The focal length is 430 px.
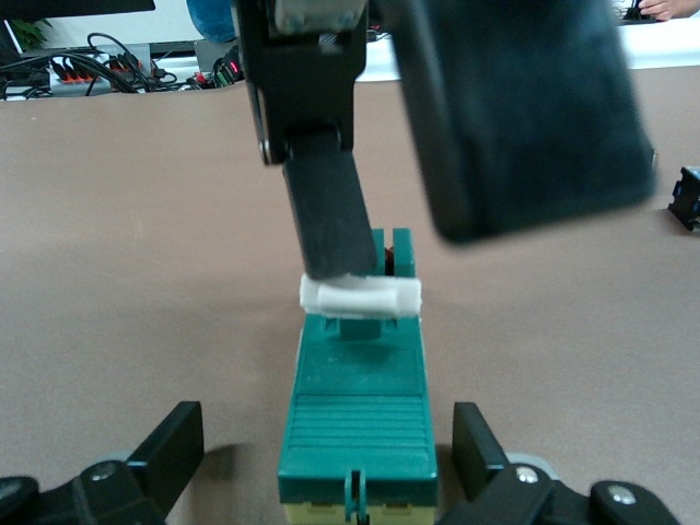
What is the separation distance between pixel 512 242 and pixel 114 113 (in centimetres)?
55.2

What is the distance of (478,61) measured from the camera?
0.07 m

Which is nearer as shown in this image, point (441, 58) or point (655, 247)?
point (441, 58)

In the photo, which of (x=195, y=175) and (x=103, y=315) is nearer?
(x=103, y=315)

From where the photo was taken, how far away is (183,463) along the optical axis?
0.442 ft

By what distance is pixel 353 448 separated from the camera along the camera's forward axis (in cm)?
11.6

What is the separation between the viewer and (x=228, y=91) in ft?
2.12

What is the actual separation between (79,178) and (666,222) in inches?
18.01

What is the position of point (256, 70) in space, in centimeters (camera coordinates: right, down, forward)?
(-2.7, -5.6, 11.9)

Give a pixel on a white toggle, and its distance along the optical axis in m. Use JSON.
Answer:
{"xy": [361, 298], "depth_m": 0.127}

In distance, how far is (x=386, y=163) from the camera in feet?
1.21

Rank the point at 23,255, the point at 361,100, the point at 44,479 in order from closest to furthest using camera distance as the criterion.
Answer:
the point at 44,479 → the point at 23,255 → the point at 361,100

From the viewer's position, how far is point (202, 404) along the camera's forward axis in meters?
0.17

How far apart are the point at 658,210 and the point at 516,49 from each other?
0.28 metres

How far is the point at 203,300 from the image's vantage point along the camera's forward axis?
22.1 cm

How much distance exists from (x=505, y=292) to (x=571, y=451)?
88 mm

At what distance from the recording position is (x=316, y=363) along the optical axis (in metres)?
0.14

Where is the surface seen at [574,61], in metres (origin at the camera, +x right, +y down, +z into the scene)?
(0.037, -0.035, 0.071)
